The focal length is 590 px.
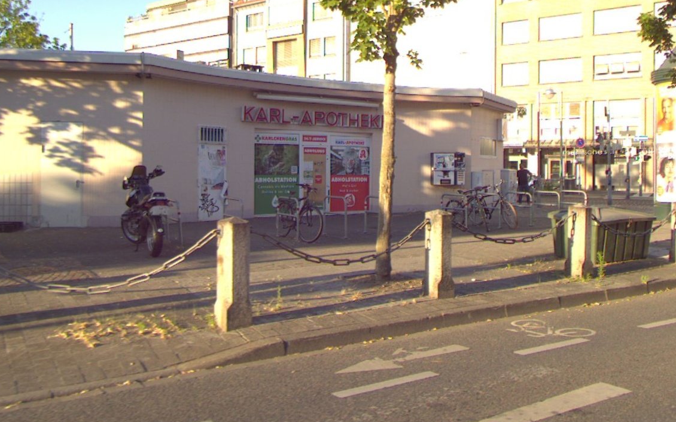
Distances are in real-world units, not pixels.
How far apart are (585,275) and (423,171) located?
11.6m

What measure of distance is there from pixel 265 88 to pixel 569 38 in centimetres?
3414

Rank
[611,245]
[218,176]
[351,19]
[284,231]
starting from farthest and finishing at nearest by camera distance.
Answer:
[218,176] > [284,231] > [611,245] > [351,19]

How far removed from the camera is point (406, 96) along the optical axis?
770 inches

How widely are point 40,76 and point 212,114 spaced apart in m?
4.37

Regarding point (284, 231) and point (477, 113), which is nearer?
point (284, 231)

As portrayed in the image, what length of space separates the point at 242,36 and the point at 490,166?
1699 inches

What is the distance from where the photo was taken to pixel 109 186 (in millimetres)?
13854

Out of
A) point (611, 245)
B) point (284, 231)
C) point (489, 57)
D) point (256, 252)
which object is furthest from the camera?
point (489, 57)

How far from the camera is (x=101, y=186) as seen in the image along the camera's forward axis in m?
13.8

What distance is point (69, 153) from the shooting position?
13.5 m

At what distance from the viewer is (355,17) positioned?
751 centimetres

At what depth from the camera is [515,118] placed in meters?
46.2

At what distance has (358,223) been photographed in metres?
14.7

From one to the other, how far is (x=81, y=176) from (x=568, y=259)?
35.0 ft

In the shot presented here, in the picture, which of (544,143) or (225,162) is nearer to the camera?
(225,162)

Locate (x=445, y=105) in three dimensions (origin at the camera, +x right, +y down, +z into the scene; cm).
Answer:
(362, -347, 2004)

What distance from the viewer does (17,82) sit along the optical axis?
518 inches

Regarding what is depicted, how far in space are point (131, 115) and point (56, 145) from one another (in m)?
1.86

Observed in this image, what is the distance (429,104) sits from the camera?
1988cm

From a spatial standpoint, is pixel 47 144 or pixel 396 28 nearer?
pixel 396 28

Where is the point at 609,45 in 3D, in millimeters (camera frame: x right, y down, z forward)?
(19225, -11374, 42293)

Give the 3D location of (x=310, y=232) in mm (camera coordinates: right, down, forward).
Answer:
(-563, 406, 11618)
